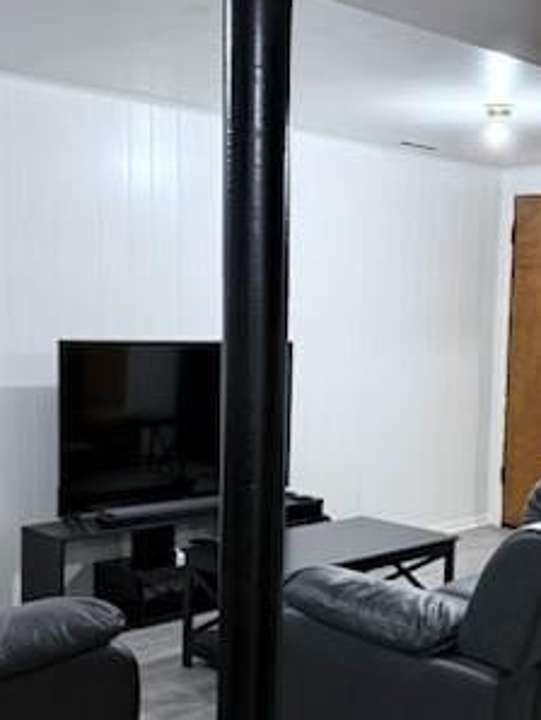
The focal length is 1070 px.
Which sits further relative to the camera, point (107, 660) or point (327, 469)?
point (327, 469)

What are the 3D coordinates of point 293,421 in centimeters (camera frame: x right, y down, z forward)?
(13, 35, 599)

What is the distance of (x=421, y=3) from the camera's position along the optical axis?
2.40m

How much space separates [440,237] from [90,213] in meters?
2.51

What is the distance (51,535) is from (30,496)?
427mm

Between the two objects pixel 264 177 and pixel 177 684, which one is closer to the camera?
pixel 264 177

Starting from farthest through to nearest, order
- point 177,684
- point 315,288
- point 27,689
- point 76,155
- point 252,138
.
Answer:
point 315,288 > point 76,155 > point 177,684 > point 27,689 > point 252,138

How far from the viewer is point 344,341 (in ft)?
20.5

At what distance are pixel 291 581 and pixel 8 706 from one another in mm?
956

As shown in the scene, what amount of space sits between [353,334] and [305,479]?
90 centimetres

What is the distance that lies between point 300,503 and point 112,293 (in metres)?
1.34

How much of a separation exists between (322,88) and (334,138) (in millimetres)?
1440

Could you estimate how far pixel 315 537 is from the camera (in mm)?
4623

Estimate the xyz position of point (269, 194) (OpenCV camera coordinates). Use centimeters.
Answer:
(0, -27, 180)

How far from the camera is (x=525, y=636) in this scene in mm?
2482

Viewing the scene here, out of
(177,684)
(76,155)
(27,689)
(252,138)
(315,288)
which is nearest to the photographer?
(252,138)

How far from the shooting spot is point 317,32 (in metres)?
3.70

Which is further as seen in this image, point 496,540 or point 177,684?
point 496,540

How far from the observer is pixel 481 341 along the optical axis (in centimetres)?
711

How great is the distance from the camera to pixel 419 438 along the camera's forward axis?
673cm

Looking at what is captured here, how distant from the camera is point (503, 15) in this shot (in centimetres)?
248

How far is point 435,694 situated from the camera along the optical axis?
2.61 m

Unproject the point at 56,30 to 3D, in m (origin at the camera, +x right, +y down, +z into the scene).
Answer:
(-0.73, -1.13, 3.89)
